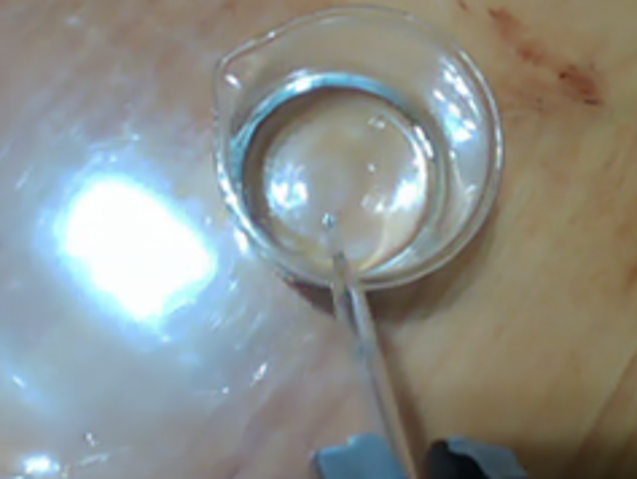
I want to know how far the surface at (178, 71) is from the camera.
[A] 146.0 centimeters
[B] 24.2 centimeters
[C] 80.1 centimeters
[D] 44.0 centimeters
D
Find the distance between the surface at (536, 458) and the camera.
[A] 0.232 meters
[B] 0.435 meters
B
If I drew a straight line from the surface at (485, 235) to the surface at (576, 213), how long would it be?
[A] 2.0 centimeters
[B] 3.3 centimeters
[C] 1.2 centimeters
B
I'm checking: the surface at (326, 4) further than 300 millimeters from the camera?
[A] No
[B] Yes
B
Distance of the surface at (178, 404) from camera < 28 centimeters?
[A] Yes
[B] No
B
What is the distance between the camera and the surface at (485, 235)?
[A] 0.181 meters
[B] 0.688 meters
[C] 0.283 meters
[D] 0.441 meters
D
